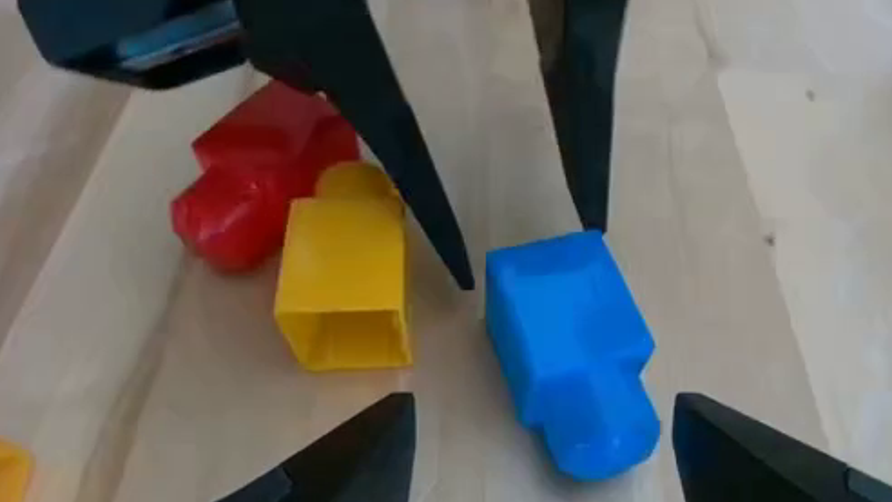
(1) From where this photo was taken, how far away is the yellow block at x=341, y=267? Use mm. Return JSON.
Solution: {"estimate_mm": 148}
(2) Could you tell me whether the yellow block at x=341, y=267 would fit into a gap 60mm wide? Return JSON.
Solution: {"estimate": true}
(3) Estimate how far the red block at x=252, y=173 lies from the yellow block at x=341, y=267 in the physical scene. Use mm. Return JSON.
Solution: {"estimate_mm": 46}
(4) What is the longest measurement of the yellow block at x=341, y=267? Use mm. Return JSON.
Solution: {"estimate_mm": 58}
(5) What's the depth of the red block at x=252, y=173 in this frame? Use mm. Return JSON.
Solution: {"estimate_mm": 168}
